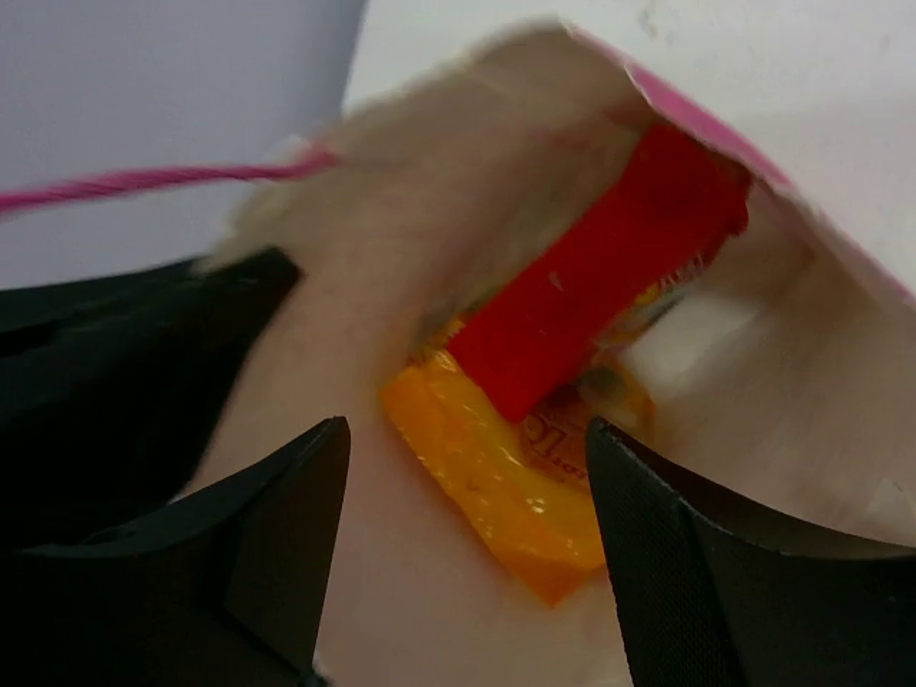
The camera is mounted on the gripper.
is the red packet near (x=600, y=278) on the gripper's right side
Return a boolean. true
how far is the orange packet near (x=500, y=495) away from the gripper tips 98mm
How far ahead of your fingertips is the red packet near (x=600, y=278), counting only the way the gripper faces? 95mm
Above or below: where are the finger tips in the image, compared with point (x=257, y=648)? above
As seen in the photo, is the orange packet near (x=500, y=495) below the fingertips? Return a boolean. true
